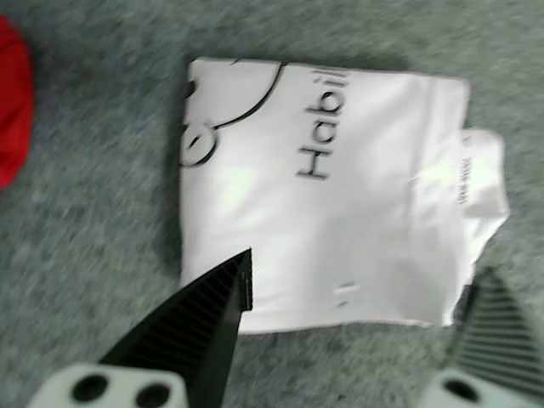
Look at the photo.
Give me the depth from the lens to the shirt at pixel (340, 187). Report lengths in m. approximately 0.205 m
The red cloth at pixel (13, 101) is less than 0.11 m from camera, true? nope
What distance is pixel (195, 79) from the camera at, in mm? approximately 211 mm
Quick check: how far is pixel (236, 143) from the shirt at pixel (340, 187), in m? approximately 0.059 m
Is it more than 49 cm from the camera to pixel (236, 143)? nope
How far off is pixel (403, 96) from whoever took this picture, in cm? approximately 20.6 cm
